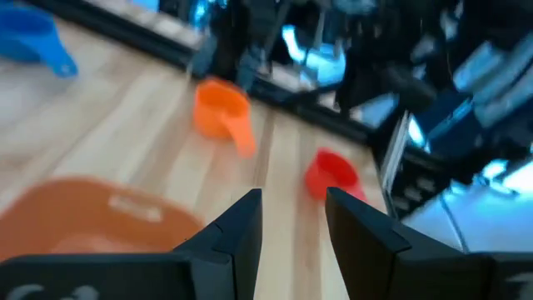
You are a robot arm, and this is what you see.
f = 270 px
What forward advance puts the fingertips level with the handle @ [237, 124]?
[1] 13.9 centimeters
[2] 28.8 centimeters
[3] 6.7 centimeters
[2] 28.8 centimeters
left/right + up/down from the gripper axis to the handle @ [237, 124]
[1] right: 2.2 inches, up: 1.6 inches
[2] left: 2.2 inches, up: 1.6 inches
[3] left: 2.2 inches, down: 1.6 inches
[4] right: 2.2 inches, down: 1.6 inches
[3] left: 2.2 inches, down: 1.6 inches
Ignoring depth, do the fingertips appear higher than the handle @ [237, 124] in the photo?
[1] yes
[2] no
[2] no
